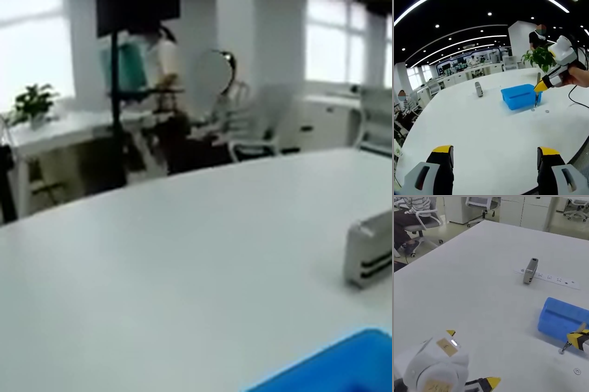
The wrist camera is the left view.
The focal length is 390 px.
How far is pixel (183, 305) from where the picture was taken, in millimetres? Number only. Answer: 371
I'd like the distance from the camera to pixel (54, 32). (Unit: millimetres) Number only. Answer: 4008
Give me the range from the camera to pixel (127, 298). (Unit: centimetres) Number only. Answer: 39.3
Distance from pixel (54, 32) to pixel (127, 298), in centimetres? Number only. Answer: 442.3
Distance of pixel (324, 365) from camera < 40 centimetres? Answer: yes
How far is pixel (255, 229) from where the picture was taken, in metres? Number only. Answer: 0.538
